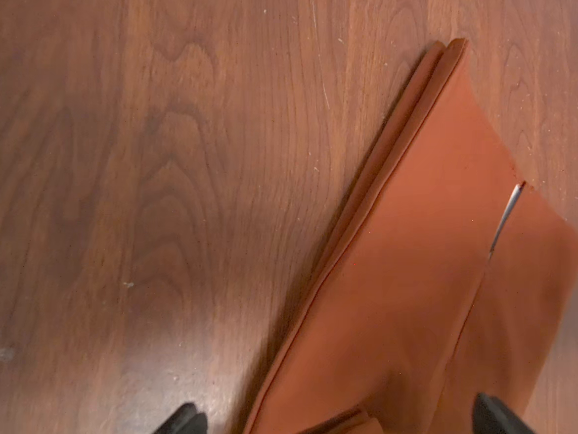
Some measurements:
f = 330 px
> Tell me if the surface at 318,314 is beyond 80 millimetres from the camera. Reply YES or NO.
YES
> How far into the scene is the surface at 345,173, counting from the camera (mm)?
201 millimetres
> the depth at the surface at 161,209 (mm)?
165 millimetres
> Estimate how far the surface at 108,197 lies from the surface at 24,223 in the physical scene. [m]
0.029 metres
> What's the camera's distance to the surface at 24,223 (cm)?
14.8 centimetres
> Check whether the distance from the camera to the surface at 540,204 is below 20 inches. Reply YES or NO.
YES
